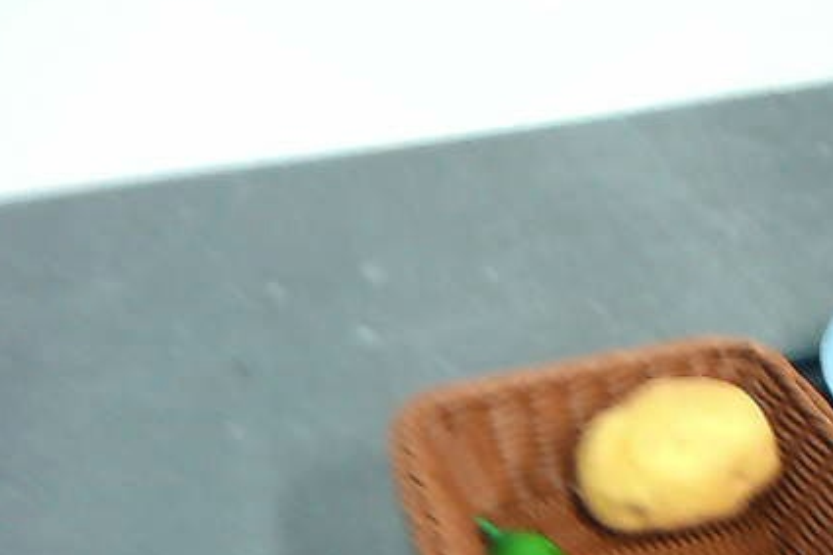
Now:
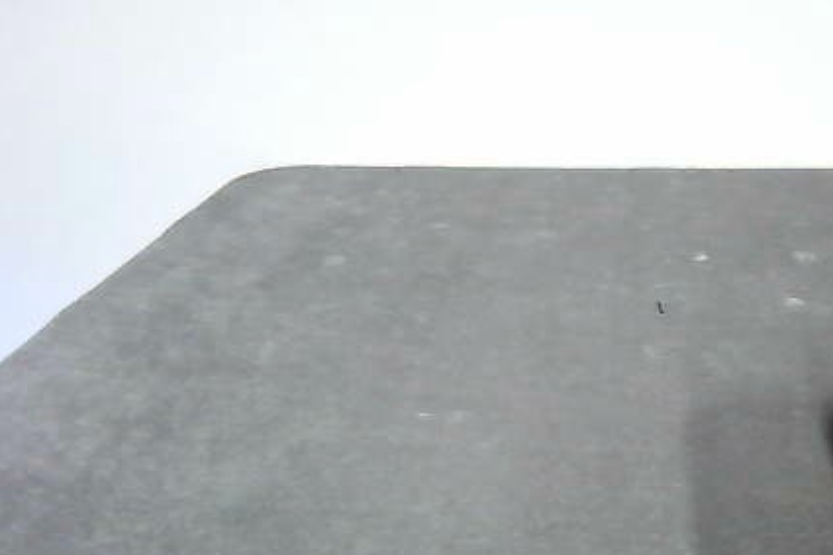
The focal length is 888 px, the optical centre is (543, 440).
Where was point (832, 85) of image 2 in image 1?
[371, 68]
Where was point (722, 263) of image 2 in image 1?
[296, 296]
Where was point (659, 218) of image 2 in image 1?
[229, 243]
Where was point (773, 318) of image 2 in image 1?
[347, 360]
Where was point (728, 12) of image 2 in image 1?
[246, 9]
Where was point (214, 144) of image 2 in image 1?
out of view
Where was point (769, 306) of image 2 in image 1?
[343, 346]
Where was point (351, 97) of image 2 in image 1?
out of view
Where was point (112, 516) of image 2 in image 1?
out of view
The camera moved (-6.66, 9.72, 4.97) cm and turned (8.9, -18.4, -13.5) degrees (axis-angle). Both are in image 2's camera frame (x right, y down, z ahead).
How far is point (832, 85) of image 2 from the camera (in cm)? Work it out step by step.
Same point in image 1: (371, 68)
Lens distortion: small
With the camera's turn undone = (371, 68) rotated by (-8.9, 18.4, 13.5) degrees = (730, 225)
Parallax in y = 225 - 85 = 140 px
Pixels from centre = 225 - 440 = -215 px
Depth = (focal length * move down - pixels from centre * move ahead) / parallax = (888 * 9.72 - (-215) * 4.97) / 140 = (8631.36 - (-1068.55)) / 140 = 9699.91 / 140 = 69.3 cm
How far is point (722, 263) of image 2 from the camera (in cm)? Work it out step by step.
Same point in image 1: (296, 296)
Lens distortion: small
With the camera's turn undone = (296, 296) rotated by (-8.9, 18.4, 13.5) degrees = (609, 419)
Parallax in y = 419 - 263 = 156 px
Pixels from centre = 419 - 440 = -21 px
Depth = (focal length * move down - pixels from centre * move ahead) / parallax = (888 * 9.72 - (-21) * 4.97) / 156 = (8631.36 - (-104.37)) / 156 = 8735.73 / 156 = 56.0 cm
